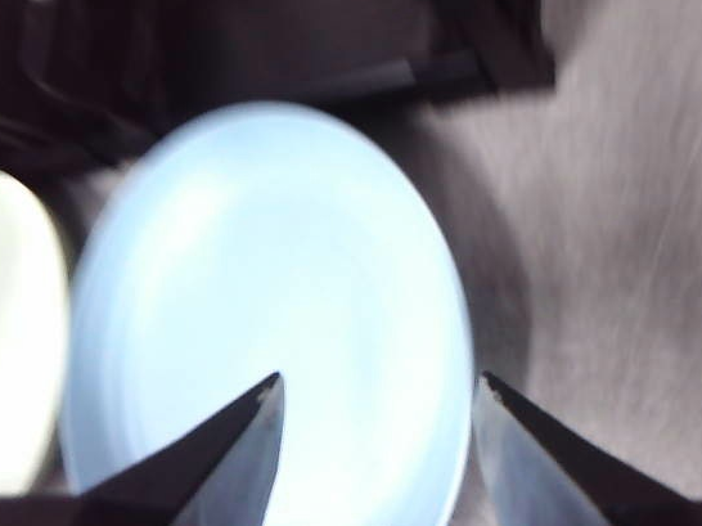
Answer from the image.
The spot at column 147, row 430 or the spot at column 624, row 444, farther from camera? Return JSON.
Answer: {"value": "spot at column 147, row 430"}
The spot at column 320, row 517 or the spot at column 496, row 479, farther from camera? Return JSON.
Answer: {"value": "spot at column 320, row 517"}
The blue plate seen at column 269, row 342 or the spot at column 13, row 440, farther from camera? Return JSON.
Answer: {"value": "spot at column 13, row 440"}
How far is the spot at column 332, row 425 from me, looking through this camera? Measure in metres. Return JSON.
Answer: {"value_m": 0.224}
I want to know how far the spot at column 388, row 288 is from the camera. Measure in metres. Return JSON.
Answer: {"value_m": 0.219}
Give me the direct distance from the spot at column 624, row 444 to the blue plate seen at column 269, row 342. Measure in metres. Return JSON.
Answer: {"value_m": 0.143}
